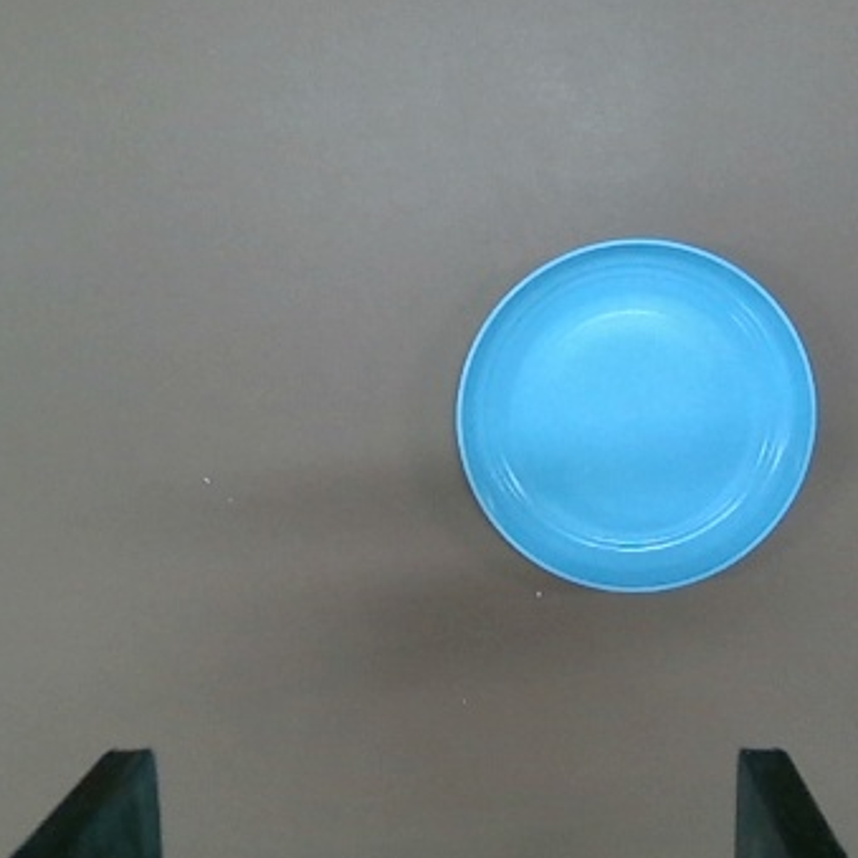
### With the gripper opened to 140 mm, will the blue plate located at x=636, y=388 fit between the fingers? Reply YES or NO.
NO.

